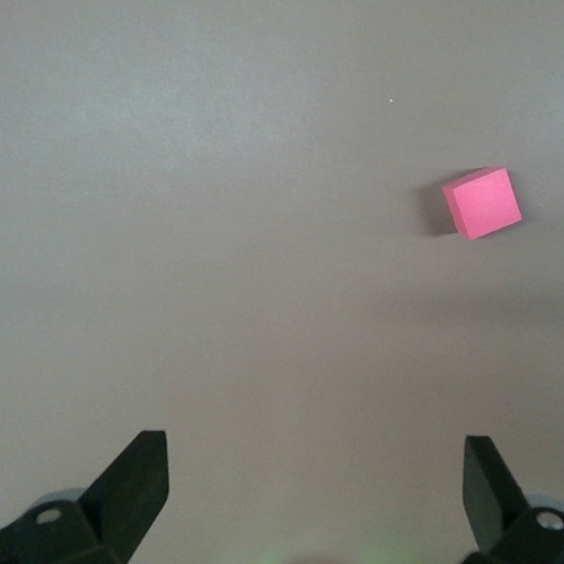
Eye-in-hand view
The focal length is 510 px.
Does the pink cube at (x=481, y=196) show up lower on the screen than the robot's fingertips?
No.

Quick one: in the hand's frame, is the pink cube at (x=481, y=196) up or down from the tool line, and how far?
Up 0.110 meters.

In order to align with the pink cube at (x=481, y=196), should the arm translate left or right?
Right.

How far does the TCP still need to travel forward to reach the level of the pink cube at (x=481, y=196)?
~0.378 meters.

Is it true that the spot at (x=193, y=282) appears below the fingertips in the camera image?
No.

